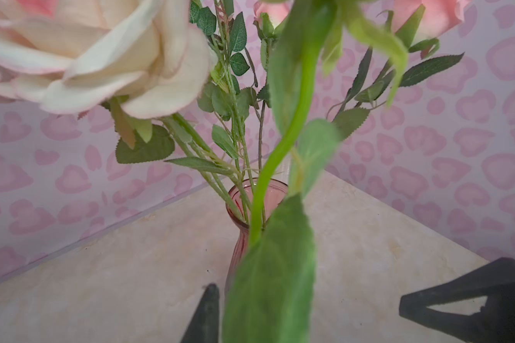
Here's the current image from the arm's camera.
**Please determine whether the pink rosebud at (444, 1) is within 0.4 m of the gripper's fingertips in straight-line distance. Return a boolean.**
True

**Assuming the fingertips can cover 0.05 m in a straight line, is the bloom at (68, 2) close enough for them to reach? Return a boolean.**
False

